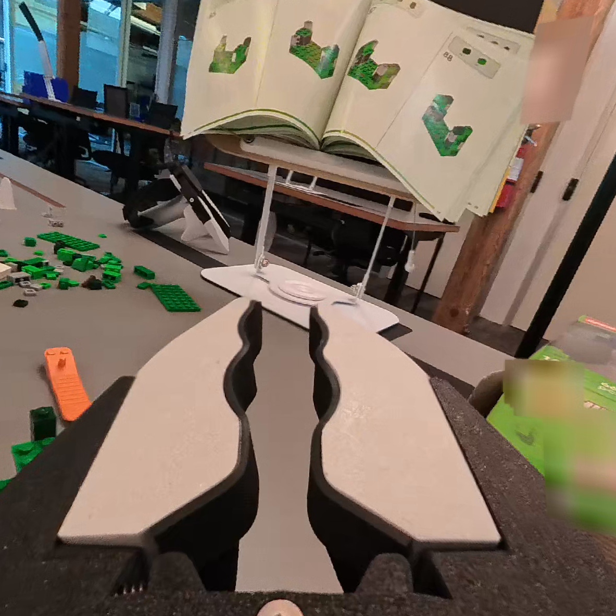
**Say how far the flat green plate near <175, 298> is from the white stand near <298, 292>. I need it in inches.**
about 6.4 inches

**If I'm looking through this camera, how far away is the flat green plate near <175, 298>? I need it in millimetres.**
about 417 millimetres

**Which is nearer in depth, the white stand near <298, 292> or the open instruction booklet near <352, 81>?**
the open instruction booklet

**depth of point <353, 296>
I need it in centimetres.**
about 60.5 centimetres

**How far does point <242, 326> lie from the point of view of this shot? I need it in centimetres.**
about 11.2 centimetres

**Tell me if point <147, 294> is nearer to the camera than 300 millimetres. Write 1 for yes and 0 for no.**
0

